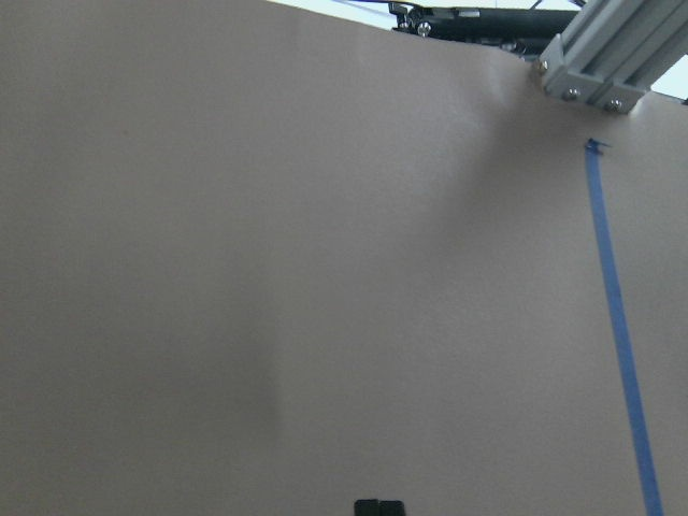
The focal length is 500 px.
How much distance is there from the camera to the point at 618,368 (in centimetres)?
27.2

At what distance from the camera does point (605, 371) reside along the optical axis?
269 millimetres

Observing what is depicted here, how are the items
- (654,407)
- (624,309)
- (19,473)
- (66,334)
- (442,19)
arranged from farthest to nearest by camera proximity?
(442,19) > (624,309) > (654,407) > (66,334) > (19,473)

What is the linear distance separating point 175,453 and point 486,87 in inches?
11.10

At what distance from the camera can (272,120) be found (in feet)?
0.923

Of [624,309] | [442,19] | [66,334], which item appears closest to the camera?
[66,334]

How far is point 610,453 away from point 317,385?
15.3 centimetres

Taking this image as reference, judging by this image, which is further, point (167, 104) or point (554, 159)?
point (554, 159)

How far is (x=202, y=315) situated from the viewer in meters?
0.231

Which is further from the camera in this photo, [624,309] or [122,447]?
[624,309]

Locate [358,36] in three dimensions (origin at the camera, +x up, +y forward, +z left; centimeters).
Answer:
(14.5, 32.2, -0.9)

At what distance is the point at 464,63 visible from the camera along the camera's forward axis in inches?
13.13

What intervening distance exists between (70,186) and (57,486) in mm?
133

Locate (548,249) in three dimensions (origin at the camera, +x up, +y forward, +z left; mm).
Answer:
(6, 291, -119)

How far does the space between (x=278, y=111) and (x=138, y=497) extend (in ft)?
0.669

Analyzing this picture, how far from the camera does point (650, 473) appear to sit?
252mm

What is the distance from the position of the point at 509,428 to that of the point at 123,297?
7.56 inches

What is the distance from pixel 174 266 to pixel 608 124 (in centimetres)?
29.8

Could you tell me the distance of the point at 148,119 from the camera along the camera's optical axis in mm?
263

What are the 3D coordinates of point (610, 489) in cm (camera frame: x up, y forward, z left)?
(-11.2, 24.3, -13.0)

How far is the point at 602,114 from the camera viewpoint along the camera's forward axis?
1.128 ft

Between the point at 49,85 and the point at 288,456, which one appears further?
the point at 49,85

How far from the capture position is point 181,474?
0.669ft
